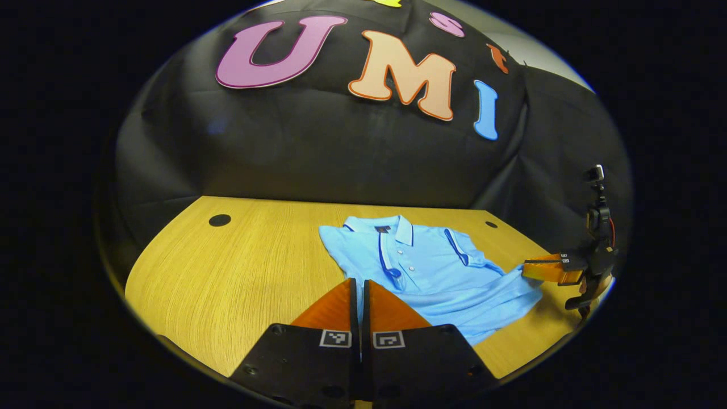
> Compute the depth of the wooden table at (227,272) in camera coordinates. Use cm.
19.7 centimeters
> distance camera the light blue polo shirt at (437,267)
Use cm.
30.6 centimeters
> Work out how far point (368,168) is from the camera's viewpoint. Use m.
0.464 meters
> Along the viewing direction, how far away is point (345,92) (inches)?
13.6 inches
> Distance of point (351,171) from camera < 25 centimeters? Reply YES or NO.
NO
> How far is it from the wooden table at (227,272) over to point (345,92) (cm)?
47.3 centimeters
